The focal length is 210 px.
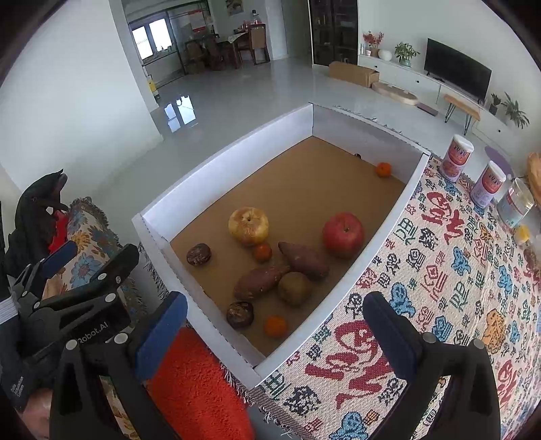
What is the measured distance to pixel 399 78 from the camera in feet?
5.512

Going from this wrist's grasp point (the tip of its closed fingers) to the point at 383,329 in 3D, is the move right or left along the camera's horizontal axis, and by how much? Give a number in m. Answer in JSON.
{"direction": "right", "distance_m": 0.051}

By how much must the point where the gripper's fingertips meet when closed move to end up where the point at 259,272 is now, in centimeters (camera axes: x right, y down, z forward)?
(-2.1, 1.9, 16.0)

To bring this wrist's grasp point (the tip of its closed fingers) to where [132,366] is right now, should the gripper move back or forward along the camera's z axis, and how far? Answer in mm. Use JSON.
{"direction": "back", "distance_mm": 77}

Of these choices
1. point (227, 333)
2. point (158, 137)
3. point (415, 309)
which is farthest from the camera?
point (158, 137)

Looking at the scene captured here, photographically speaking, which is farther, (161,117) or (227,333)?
(161,117)

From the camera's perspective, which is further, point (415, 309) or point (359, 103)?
point (359, 103)

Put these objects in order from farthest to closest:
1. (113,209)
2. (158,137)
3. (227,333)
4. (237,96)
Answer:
(237,96) > (158,137) > (113,209) > (227,333)

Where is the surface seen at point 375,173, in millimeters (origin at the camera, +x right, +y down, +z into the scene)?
(225, -131, 410)

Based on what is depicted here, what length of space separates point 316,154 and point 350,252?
27.4 centimetres

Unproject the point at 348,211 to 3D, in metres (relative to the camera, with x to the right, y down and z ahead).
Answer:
(0.138, -0.039, 0.365)

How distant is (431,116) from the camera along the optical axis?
1.528 m

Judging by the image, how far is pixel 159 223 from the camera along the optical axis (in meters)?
0.328

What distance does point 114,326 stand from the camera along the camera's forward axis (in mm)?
84

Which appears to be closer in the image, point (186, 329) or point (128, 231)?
point (186, 329)

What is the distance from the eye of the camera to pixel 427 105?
1.642m

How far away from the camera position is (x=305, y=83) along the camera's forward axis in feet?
6.673

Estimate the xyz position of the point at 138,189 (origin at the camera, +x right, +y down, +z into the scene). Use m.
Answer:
(-1.010, -0.330, 1.301)

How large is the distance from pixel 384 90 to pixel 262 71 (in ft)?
6.164

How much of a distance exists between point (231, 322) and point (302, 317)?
100 millimetres

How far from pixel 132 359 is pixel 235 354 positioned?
141mm

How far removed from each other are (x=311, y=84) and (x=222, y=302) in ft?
8.501

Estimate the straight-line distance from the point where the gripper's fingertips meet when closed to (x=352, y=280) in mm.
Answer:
113

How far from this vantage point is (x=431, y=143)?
4.219ft

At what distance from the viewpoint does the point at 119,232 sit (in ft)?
3.612

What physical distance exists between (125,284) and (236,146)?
65.0cm

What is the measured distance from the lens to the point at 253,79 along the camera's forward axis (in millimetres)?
2322
